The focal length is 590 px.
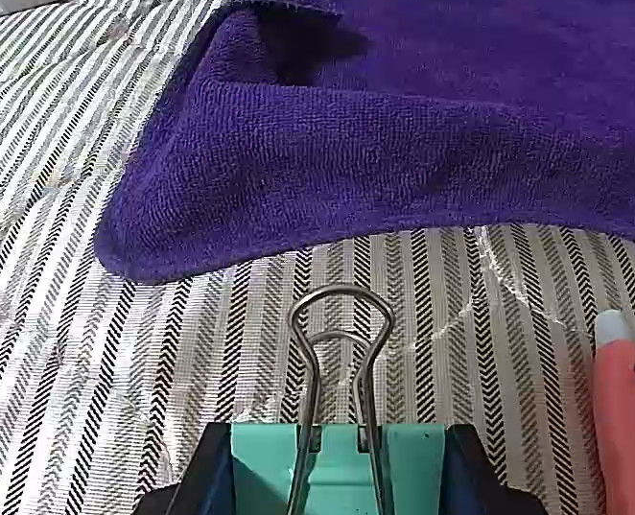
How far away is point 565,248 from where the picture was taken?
163 mm

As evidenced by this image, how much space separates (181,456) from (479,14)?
23.6 cm

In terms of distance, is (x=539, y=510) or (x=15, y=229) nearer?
(x=539, y=510)

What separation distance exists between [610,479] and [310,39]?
6.96 inches

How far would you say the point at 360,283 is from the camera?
15.6cm

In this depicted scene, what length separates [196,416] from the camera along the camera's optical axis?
0.131 metres

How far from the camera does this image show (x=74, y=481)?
0.119 meters

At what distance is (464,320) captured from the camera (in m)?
0.148

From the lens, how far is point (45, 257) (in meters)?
0.165

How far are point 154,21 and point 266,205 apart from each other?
0.553 ft

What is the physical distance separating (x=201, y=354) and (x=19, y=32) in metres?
0.242

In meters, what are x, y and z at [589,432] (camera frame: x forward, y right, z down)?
(0.125, 0.065, 0.041)

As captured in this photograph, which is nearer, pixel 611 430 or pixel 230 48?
pixel 611 430

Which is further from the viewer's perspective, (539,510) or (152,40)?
(152,40)

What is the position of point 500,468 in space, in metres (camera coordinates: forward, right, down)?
(0.120, 0.040, 0.046)

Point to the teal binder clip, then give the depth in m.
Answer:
(336, 484), 0.105 m

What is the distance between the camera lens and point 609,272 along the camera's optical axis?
0.515 ft

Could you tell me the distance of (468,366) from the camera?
0.455 ft
